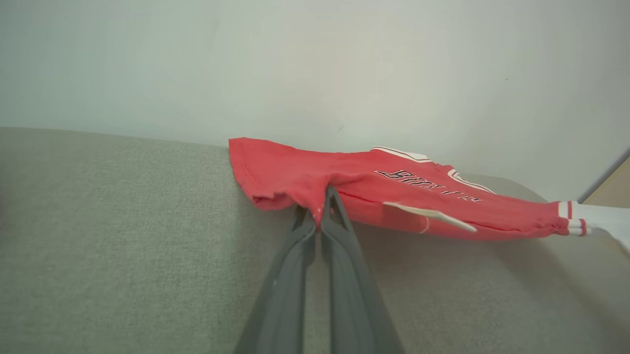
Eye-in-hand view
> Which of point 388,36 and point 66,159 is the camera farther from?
point 388,36
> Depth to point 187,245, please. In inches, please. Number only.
7.4
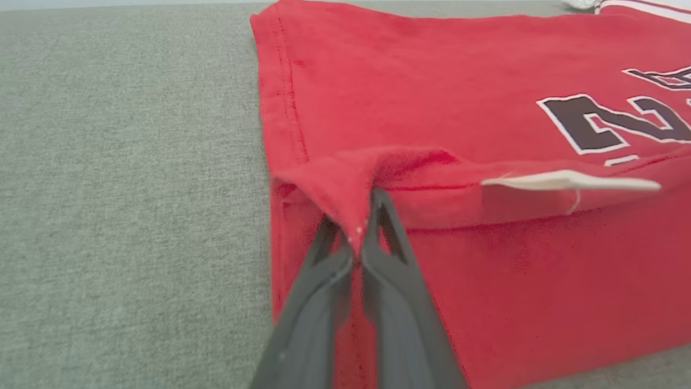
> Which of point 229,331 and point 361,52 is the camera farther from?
point 361,52
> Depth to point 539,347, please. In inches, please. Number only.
5.3
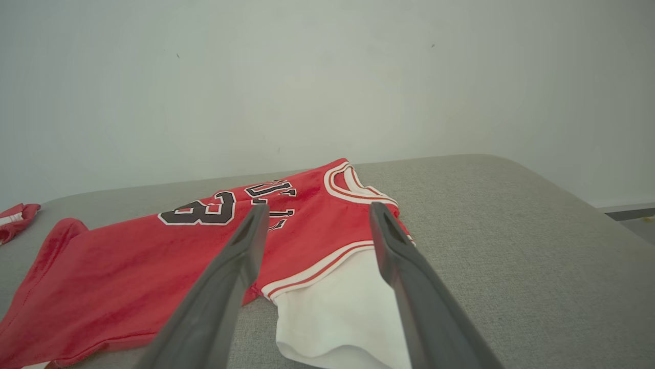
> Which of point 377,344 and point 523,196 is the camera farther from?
point 523,196
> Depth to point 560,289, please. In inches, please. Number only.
8.6
